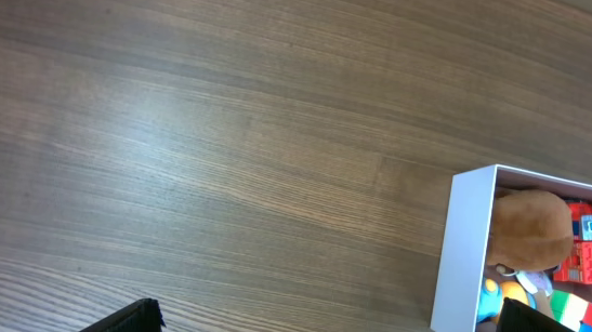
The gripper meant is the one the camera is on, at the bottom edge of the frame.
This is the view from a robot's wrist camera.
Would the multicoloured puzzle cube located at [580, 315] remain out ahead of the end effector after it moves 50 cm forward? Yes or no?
No

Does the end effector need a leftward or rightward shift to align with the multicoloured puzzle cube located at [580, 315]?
Right

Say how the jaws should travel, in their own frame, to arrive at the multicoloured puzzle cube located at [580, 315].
27.9 cm right, 22.3 cm down, 22.0 cm forward

